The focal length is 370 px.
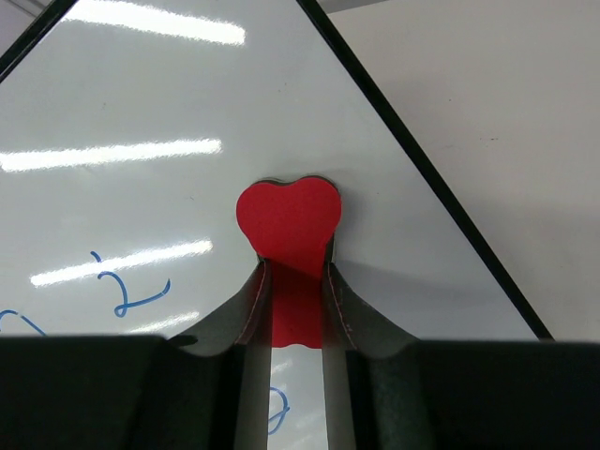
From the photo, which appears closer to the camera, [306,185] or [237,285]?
[306,185]

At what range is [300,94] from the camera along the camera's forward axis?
0.140 m

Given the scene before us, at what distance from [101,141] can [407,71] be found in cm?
25.3

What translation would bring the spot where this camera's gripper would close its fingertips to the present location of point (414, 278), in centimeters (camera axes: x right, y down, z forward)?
(5.2, 0.4, 1.2)

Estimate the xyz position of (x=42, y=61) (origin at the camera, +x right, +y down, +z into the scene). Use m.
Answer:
(-0.100, -0.065, 0.140)

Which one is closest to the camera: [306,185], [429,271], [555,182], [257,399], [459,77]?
[257,399]

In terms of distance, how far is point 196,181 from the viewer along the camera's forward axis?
151 millimetres

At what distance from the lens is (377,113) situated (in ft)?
0.464

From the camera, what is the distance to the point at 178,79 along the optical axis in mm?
140

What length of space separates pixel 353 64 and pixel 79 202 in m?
0.127

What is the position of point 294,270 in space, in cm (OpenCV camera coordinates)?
(-0.2, 1.5, 14.0)

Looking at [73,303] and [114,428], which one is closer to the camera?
[114,428]

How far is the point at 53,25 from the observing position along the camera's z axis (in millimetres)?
138

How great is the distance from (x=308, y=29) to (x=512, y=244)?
182 mm

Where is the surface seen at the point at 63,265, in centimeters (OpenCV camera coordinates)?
(-10.7, 1.6, 16.4)

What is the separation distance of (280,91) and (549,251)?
187 millimetres

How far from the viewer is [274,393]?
17.7 cm

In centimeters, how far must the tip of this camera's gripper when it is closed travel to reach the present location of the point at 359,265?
2.8

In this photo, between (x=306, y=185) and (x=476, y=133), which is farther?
(x=476, y=133)

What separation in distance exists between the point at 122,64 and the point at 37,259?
9.5 cm

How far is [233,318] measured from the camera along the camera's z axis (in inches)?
3.55

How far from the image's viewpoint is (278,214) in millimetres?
133

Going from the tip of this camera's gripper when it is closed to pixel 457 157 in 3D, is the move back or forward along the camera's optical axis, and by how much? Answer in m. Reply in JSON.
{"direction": "forward", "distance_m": 0.113}

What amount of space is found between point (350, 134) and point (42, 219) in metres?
0.137

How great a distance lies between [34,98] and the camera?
0.144 meters

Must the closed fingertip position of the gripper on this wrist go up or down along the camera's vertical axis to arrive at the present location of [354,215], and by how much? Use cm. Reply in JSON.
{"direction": "up", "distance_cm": 2.4}

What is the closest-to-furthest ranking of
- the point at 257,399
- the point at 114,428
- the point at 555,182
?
the point at 114,428 → the point at 257,399 → the point at 555,182
